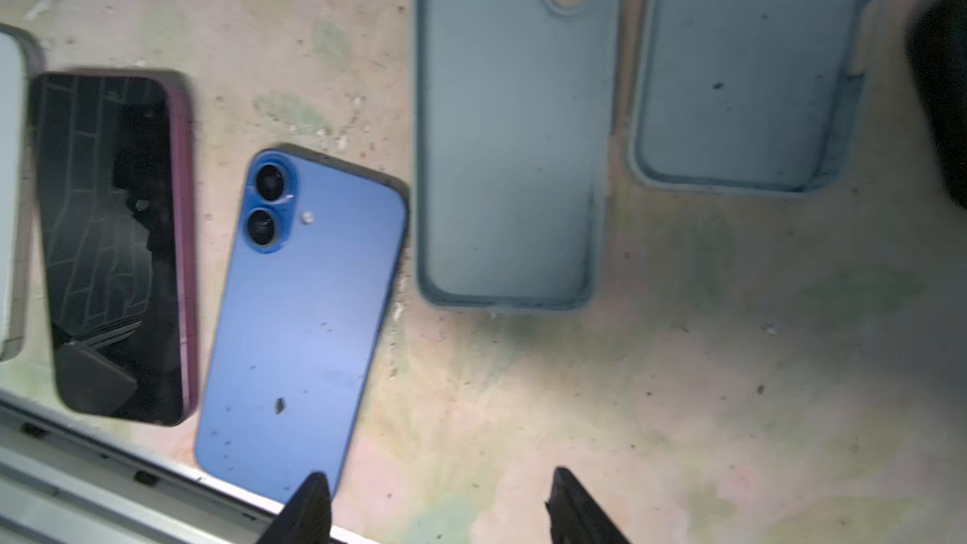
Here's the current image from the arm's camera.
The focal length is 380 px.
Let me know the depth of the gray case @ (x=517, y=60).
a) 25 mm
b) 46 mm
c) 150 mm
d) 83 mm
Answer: c)
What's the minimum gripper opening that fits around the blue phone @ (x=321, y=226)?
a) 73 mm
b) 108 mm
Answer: a)
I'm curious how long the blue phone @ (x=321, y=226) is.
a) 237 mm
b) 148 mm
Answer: b)
